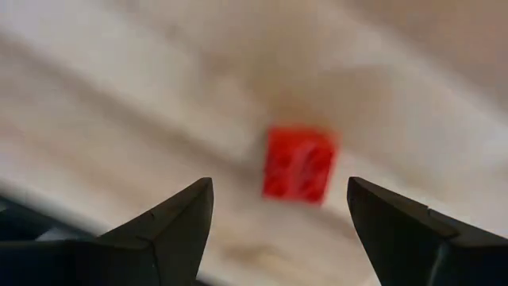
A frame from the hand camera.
Prompt: How far are the fingers' ends from the red block at column 302, row 148?
Response: 0.022 metres

